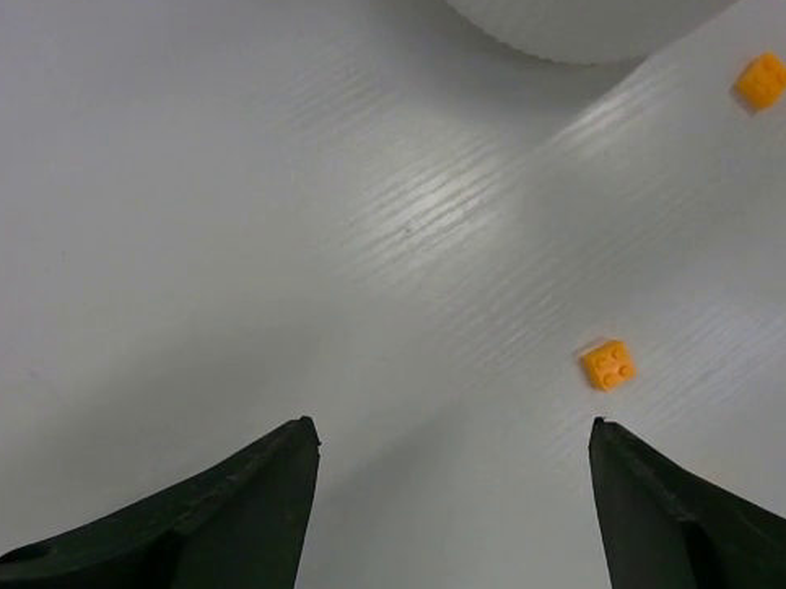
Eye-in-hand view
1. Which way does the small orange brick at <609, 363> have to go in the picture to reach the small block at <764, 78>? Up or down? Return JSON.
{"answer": "up"}
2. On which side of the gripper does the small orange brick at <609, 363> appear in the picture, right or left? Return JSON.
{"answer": "right"}
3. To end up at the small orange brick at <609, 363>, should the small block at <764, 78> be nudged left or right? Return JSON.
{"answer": "left"}
